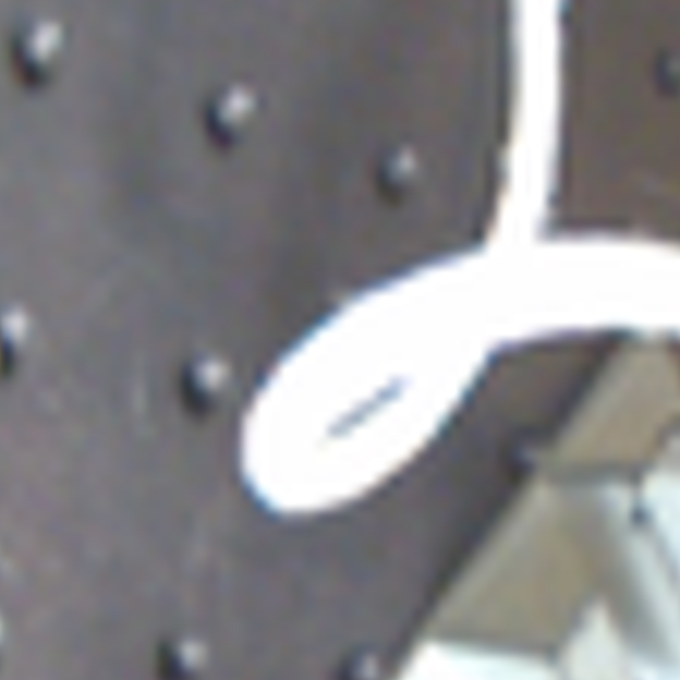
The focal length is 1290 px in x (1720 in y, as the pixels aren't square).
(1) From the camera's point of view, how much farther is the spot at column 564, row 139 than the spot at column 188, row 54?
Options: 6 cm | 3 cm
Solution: 3 cm
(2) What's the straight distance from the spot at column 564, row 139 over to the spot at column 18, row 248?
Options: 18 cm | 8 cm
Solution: 8 cm
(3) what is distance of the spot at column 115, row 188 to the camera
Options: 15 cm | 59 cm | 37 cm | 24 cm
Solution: 15 cm
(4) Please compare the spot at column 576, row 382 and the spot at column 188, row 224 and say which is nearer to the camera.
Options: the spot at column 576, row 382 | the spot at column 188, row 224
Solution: the spot at column 188, row 224
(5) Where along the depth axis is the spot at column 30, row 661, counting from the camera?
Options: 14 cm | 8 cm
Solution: 14 cm
